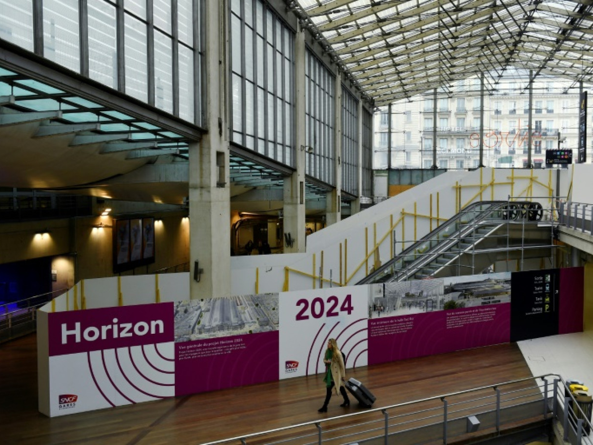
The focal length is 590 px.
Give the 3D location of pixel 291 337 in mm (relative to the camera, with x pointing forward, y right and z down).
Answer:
(13002, -112, 2520)

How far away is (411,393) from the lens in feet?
39.9

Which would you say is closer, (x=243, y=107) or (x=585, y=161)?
(x=243, y=107)

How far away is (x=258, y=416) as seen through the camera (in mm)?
10938

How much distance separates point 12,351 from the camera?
14423 millimetres

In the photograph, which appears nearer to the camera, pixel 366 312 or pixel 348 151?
pixel 366 312

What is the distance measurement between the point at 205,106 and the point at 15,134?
15.2 ft

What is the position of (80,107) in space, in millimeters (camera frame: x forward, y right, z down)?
(10741, -3888, -2074)

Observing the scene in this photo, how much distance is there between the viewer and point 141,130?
1340cm

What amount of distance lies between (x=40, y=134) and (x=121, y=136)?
7.13ft

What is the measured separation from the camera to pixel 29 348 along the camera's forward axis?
48.5 feet

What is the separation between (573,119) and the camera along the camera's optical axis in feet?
136

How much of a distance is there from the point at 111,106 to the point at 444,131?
36933 millimetres

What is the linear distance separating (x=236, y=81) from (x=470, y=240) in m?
8.64

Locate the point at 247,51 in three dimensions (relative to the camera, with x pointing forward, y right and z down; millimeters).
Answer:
(18237, -1515, -5235)

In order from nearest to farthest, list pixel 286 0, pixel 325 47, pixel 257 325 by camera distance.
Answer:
pixel 257 325
pixel 286 0
pixel 325 47

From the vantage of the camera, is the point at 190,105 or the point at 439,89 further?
the point at 439,89

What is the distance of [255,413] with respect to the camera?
436 inches

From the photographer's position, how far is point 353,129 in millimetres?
38429

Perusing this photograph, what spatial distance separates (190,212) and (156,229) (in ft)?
42.3

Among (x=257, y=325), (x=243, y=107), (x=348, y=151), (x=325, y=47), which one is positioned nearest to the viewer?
(x=257, y=325)

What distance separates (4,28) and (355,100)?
32.3m

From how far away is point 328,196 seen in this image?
3298cm
